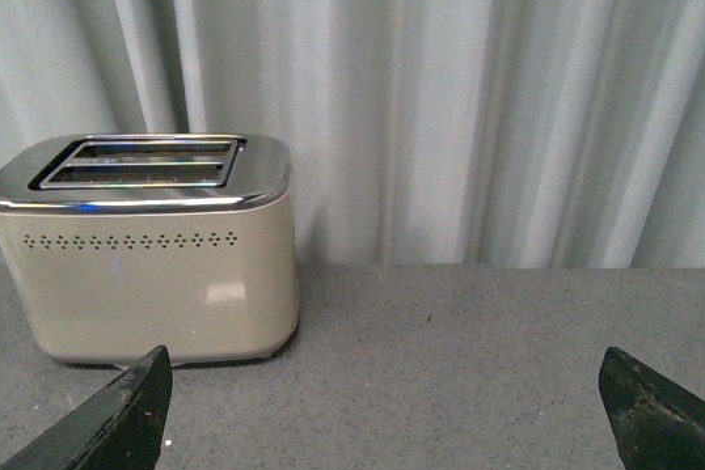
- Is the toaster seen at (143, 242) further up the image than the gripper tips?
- Yes.
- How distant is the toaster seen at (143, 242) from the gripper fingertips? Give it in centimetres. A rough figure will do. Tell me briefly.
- Around 35 cm, I'd say.
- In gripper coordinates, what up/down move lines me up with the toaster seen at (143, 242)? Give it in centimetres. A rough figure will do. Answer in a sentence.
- Move the gripper 14 cm down.
